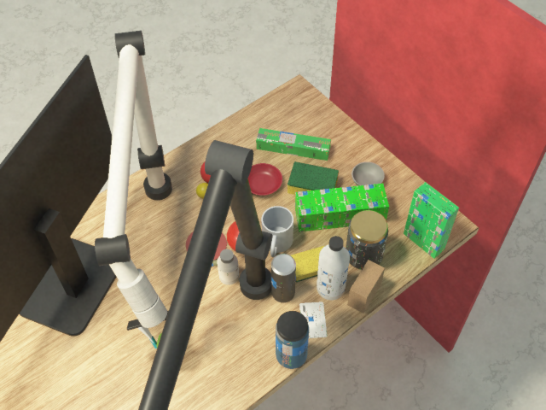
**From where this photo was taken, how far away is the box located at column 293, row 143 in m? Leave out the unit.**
1.87

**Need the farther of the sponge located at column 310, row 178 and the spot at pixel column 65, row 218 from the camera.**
sponge located at column 310, row 178

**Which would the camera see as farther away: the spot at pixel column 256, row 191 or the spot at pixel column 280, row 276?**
spot at pixel column 256, row 191

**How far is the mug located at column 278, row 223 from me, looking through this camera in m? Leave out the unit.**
1.75

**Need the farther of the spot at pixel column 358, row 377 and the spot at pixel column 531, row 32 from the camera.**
spot at pixel column 358, row 377

